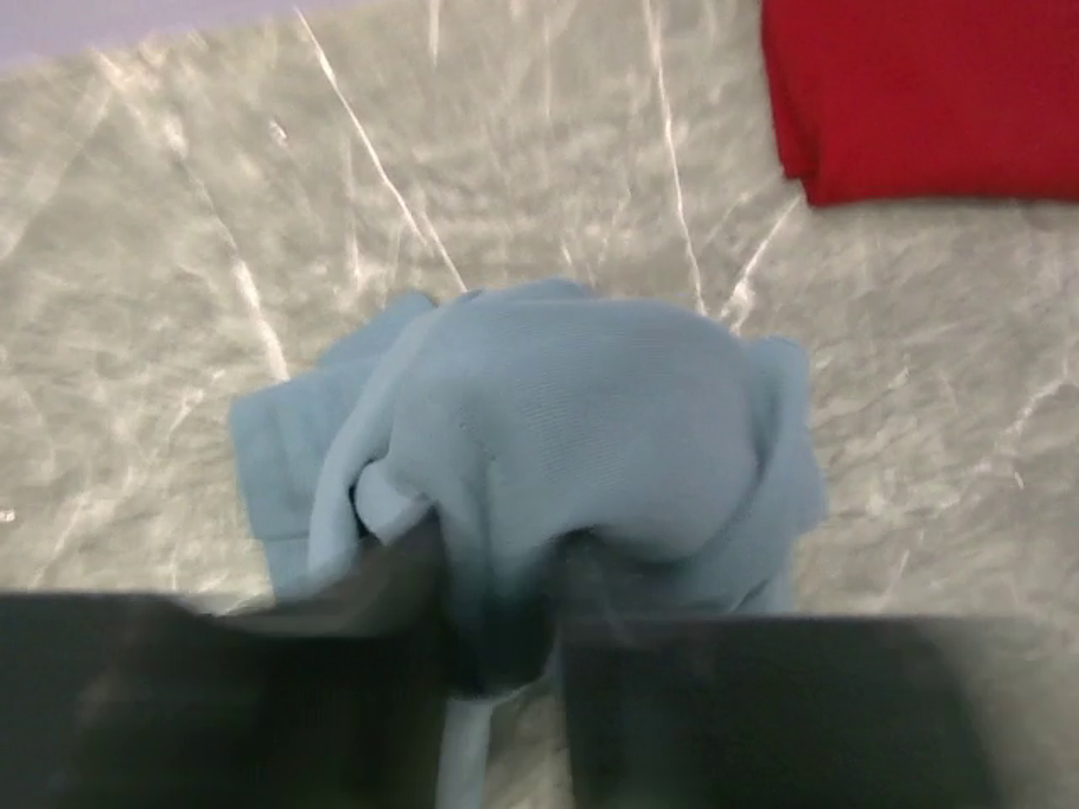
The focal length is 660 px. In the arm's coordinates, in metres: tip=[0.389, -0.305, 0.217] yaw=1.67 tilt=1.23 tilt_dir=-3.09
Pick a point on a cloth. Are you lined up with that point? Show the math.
Cloth: at (904, 96)
Going straight down, the gripper lands at: (510, 487)
Offset right in the image ≈ 0.252 m
Offset up in the image ≈ 0.292 m
Image right, in the arm's axes = (cos(yaw), sin(yaw)) = (cos(1.67), sin(1.67)) = (-0.099, 0.995)
Image up, in the arm's axes = (-sin(yaw), cos(yaw)) = (-0.995, -0.099)
Move = offset right × image right + offset up × image up = 0.252 × (-0.099, 0.995) + 0.292 × (-0.995, -0.099) = (-0.315, 0.222) m
New position = tip + move = (0.389, -0.305) + (-0.315, 0.222) = (0.074, -0.083) m
Length of the move = √((-0.315)² + 0.222²) = 0.385 m
Lined up (within 0.02 m)? 0.385 ≥ 0.02, so no
